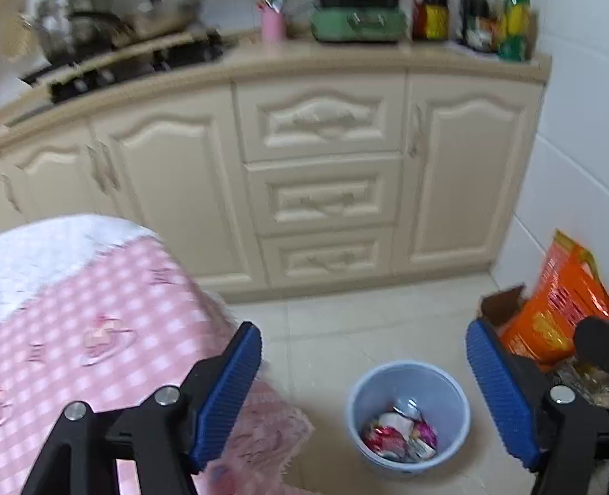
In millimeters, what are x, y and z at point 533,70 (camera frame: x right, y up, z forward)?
(588, 475, 680)

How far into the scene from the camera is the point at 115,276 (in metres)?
0.31

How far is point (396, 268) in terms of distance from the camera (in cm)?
113.3

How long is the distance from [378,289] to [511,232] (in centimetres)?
51.4

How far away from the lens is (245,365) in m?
0.11

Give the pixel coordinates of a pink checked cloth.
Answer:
[51, 327]

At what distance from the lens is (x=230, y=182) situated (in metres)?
0.88

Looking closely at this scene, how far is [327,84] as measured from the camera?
0.73 m

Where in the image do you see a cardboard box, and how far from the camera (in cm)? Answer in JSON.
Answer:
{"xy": [500, 305], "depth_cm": 91.7}

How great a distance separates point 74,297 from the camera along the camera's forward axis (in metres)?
0.29

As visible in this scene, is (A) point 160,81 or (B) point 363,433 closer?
(A) point 160,81

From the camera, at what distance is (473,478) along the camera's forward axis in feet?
2.19

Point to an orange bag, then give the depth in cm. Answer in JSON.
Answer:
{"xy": [562, 310], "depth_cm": 68.1}

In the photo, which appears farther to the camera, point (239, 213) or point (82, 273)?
point (239, 213)

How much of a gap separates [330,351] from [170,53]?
1.06m

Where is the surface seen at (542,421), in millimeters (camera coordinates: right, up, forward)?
(54, -42, 59)

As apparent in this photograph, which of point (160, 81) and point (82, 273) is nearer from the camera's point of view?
point (82, 273)

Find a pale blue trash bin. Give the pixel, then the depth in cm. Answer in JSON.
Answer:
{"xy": [410, 414], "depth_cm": 77.6}

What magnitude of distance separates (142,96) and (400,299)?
102.0cm

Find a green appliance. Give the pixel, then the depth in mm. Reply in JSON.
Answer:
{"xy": [360, 15], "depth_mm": 713}

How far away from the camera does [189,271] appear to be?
108.5cm

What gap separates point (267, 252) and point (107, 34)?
85.7 cm

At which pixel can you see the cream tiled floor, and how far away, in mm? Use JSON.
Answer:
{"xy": [360, 327], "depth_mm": 1098}
